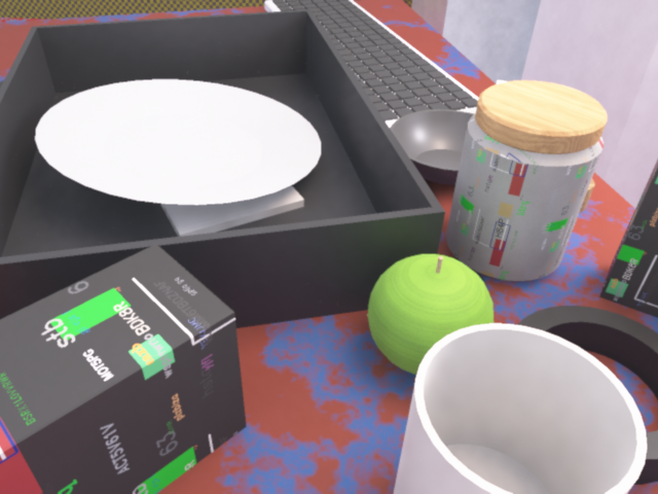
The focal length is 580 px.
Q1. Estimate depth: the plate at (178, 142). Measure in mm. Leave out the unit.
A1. 511

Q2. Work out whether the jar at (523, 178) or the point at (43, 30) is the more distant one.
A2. point at (43, 30)

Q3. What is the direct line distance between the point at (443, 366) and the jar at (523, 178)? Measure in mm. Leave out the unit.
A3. 154

